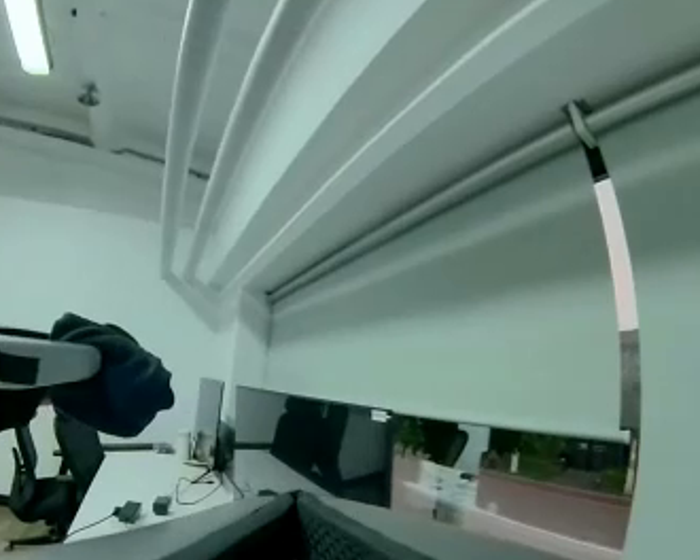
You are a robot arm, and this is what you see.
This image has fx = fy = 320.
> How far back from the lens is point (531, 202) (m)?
0.70
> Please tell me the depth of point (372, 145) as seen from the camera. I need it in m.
0.91
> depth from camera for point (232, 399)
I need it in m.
1.73
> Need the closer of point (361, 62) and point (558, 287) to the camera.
point (558, 287)
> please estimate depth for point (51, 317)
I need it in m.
1.80
